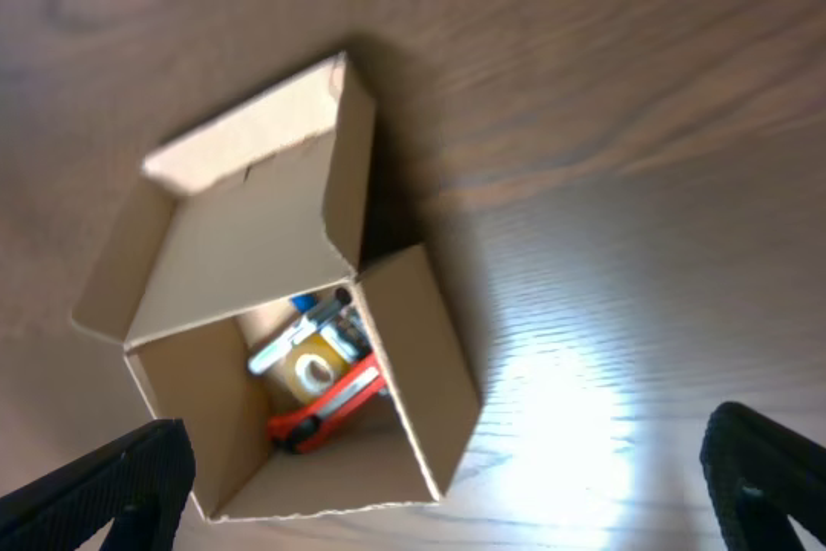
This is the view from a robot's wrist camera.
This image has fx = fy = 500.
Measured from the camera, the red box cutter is 39 cm away.
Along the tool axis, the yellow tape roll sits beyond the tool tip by 26 cm.
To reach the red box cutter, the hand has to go left.
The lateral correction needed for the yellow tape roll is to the left.
